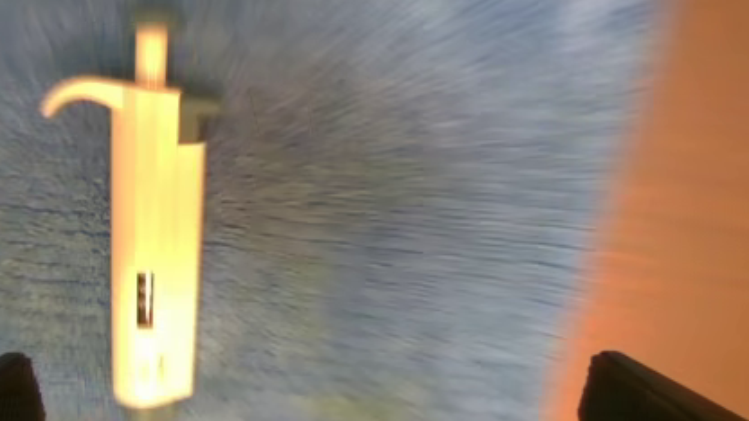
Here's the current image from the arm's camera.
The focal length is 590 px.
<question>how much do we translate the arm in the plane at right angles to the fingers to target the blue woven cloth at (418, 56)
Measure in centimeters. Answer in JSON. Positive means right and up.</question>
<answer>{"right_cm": 3.6, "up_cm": 1.7}</answer>
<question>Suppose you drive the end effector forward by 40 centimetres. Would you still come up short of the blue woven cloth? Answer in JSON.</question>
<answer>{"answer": false}</answer>
